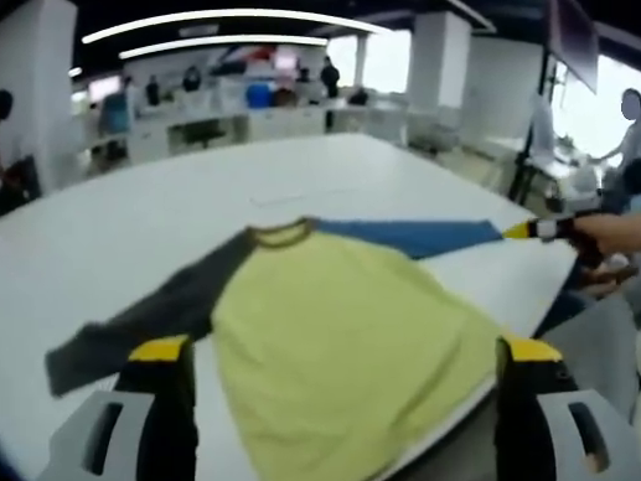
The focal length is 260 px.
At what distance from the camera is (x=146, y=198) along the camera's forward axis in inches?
24.76

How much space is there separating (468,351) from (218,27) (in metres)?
7.247

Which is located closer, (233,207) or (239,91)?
(233,207)

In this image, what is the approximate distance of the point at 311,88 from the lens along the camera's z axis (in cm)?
264.0

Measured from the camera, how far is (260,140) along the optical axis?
2.370 m

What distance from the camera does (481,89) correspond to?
12.528 ft

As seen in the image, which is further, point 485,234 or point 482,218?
point 482,218

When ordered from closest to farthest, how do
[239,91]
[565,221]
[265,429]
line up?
[265,429]
[565,221]
[239,91]

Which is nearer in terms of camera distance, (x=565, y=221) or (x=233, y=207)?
(x=565, y=221)

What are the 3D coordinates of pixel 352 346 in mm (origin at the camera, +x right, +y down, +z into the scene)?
(38, 131, 305)

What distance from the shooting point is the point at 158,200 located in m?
0.625

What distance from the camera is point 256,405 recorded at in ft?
0.768

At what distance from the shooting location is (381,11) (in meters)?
3.767

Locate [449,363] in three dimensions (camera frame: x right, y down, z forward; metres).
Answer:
(0.156, 0.156, 0.273)

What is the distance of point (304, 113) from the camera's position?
2415 mm

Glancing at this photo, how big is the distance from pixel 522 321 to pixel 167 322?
0.534 meters

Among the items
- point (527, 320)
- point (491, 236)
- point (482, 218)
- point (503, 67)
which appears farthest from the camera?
point (503, 67)

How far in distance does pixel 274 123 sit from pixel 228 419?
2.511 metres

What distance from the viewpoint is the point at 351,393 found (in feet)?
0.822

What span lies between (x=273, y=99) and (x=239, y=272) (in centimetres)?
242.3

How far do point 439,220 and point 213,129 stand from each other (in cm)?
321.4

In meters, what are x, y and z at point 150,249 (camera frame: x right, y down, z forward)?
(-0.340, 0.021, 0.447)

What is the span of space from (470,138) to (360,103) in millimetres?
3082
